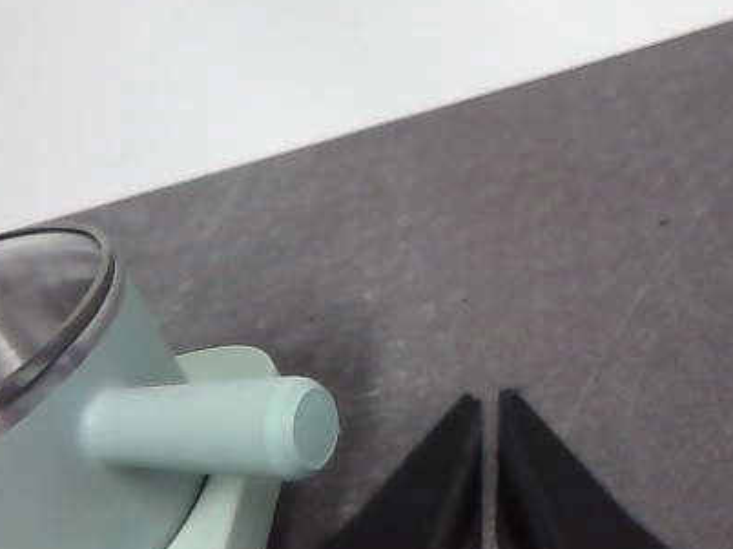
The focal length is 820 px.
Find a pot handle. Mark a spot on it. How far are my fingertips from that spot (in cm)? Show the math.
Where the fingertips would meet: pixel (491, 420), depth ≈ 12.3 cm
Pot handle: pixel (212, 429), depth ≈ 25.6 cm
Forward = object depth − fingertip depth = 25.6 − 12.3 = 13.3 cm
Right of the fingertips ≈ -8.6 cm
Down from the fingertips ≈ 3.4 cm
Total distance = √(forward² + right² + down²) = √(13.3² + (-8.6)² + 3.4²) = 16.2 cm
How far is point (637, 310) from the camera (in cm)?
42.8
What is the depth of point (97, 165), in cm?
78.4
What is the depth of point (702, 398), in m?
0.365
